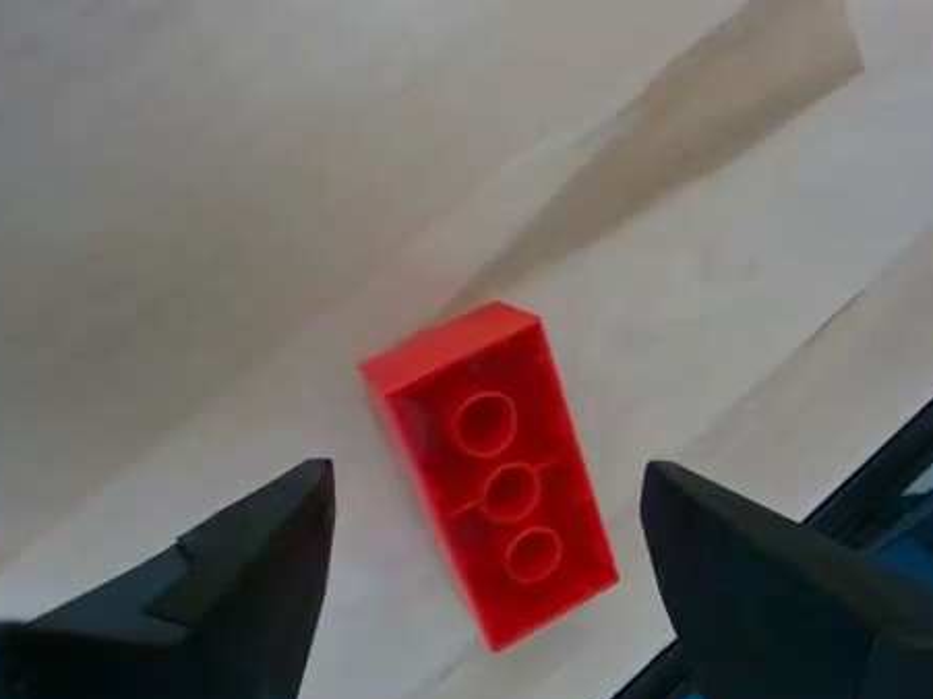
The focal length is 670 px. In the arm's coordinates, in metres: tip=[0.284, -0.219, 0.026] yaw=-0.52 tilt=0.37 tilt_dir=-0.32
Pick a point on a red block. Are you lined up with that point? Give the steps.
Red block: at (464, 383)
Where the gripper would land: (451, 448)
Offset right in the picture ≈ 0.002 m
Offset up in the picture ≈ 0.013 m
Picture right, in the arm's axes = (cos(yaw), sin(yaw)) = (cos(-0.52), sin(-0.52)) = (0.868, -0.497)
Picture up, in the arm's axes = (-sin(yaw), cos(yaw)) = (0.497, 0.868)
Move = offset right * picture right + offset up * picture up = 0.002 * (0.868, -0.497) + 0.013 * (0.497, 0.868) = (0.008, 0.010) m
New position = tip + move = (0.284, -0.219) + (0.008, 0.010) = (0.292, -0.209) m
Distance to move = sqrt(0.008^2 + 0.010^2) = 0.013 m
Lined up (within 0.02 m)? 0.013 < 0.02, so yes
